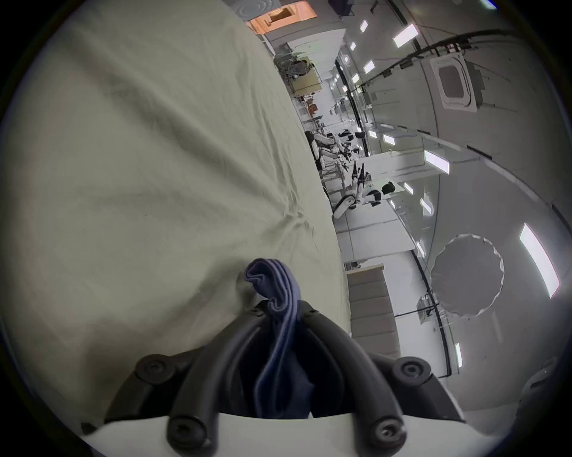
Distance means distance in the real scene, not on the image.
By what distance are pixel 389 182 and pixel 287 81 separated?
598.7 centimetres

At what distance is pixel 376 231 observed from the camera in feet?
11.188

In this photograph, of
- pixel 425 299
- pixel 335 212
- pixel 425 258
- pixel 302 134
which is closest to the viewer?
pixel 302 134

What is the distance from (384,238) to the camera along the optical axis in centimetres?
310.8

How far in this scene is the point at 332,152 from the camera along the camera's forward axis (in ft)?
15.924

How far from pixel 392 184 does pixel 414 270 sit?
6.344 meters

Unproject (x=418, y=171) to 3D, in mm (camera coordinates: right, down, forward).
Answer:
(5217, -2286, 5115)

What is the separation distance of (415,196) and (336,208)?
7.198 m

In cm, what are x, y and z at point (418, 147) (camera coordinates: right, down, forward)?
(542.4, -334.3, 499.6)

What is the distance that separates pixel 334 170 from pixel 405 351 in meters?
7.216

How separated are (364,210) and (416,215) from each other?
5.940 metres

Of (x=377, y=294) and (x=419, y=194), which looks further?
(x=419, y=194)

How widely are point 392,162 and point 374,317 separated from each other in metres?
6.315

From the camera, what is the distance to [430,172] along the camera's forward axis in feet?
16.188

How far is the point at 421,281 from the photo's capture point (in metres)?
5.845

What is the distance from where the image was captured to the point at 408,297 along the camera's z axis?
5.582 metres

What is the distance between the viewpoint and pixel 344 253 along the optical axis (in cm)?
326.9

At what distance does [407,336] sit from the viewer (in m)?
4.735

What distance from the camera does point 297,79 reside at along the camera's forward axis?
5052 millimetres

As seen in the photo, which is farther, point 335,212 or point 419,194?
point 419,194

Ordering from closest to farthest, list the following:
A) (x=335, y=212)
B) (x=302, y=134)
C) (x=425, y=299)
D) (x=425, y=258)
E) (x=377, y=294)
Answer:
(x=302, y=134) < (x=377, y=294) < (x=335, y=212) < (x=425, y=299) < (x=425, y=258)

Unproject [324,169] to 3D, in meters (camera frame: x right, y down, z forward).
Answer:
(1.231, -1.937, 5.173)
